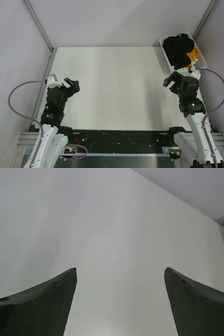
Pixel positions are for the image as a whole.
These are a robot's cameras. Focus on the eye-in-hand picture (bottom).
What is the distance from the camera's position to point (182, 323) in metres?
0.10

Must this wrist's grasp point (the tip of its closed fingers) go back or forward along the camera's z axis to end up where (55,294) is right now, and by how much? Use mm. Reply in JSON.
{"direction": "back", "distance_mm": 47}

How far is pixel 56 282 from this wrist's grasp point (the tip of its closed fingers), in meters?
0.06

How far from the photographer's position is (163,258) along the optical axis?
456 mm

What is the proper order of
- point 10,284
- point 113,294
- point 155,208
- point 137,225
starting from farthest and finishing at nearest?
1. point 155,208
2. point 137,225
3. point 113,294
4. point 10,284

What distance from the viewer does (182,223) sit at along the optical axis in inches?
22.47

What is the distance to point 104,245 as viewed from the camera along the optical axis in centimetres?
38.6

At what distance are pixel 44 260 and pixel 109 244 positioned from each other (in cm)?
15.8

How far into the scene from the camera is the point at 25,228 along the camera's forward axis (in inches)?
12.78

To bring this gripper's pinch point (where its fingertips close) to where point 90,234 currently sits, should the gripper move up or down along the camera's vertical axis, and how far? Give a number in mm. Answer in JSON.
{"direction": "up", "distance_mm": 64}

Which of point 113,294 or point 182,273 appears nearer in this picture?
point 113,294

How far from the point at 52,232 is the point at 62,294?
0.26 metres

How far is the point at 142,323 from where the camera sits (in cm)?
34.8

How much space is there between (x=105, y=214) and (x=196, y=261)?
0.36 meters

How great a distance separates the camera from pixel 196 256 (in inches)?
20.80

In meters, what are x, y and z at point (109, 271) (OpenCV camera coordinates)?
(-0.005, 0.047, 0.364)

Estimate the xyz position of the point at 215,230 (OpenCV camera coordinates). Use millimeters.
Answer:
(476, -98, 661)

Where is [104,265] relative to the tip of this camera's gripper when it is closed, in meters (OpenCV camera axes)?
(-0.027, 0.013, 0.215)

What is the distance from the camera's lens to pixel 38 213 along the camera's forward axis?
34.9cm

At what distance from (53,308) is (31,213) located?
1.001 ft

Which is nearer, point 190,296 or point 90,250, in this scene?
point 190,296

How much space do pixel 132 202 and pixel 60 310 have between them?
44.6 cm

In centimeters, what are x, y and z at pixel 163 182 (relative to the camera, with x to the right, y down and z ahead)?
(21.1, -28.5, 60.4)

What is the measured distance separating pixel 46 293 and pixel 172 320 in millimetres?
387

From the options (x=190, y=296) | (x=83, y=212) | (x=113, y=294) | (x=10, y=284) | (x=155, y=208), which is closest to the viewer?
(x=190, y=296)

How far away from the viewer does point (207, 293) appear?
7.7 centimetres

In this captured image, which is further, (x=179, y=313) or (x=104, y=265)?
(x=104, y=265)
